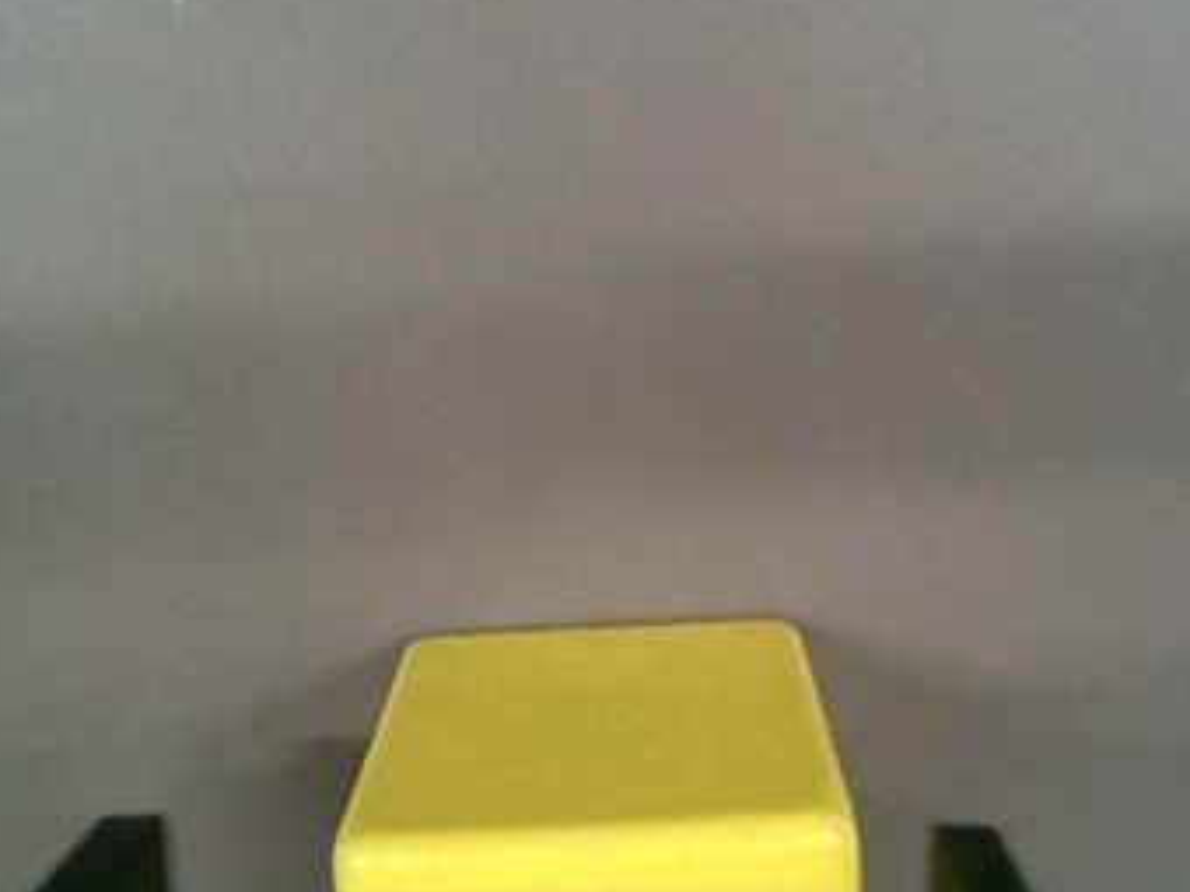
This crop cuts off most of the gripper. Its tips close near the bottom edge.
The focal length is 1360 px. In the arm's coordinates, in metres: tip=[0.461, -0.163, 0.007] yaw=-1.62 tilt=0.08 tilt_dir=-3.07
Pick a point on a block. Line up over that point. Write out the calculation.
Block: pixel (603, 879)
Where the gripper would land: (563, 865)
Error right in the image ≈ 0.005 m
Error up in the image ≈ 0.017 m
Image right, in the arm's axes = (cos(yaw), sin(yaw)) = (cos(-1.62), sin(-1.62)) = (-0.049, -0.999)
Image up, in the arm's axes = (-sin(yaw), cos(yaw)) = (0.999, -0.049)
Move = error right * image right + error up * image up = 0.005 * (-0.049, -0.999) + 0.017 * (0.999, -0.049) = (0.017, -0.006) m
Goal = tip + move = (0.461, -0.163) + (0.017, -0.006) = (0.478, -0.169) m
Distance to move = sqrt(0.017^2 + (-0.006)^2) = 0.018 m
Lined up to begin with (within 0.02 m)? 0.018 < 0.02, so yes
